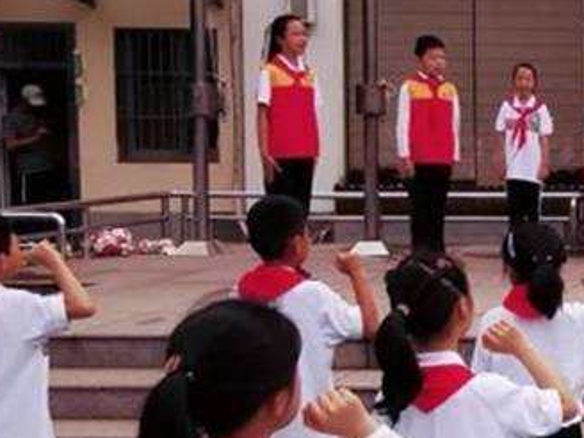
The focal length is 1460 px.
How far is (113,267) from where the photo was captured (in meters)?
10.6

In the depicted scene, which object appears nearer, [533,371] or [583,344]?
[533,371]

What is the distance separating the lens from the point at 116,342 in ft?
23.2

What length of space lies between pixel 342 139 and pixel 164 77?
2.30 metres

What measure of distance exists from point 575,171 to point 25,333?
39.8 ft

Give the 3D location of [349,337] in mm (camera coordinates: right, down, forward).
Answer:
(183, 374, 4626)

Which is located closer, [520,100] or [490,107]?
[520,100]

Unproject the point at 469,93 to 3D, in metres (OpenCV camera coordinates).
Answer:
(1.97, -1.40, 16.19)

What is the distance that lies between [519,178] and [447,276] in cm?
714

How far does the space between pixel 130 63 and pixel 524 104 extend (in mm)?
7230

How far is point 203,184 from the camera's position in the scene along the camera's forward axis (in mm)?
11383

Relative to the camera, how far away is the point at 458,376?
3451 mm

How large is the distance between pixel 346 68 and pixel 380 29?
570 millimetres

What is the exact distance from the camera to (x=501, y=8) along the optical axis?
1603cm

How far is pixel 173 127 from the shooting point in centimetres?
1680

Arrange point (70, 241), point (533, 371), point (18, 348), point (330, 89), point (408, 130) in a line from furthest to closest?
point (330, 89), point (70, 241), point (408, 130), point (18, 348), point (533, 371)

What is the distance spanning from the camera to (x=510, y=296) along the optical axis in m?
4.44

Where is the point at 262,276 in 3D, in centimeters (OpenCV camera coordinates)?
(-9, 18, 447)

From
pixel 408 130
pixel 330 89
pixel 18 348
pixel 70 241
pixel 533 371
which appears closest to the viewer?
pixel 533 371

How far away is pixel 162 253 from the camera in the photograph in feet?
38.6

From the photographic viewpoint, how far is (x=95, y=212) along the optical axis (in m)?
16.8

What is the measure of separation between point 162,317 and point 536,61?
9.37 meters
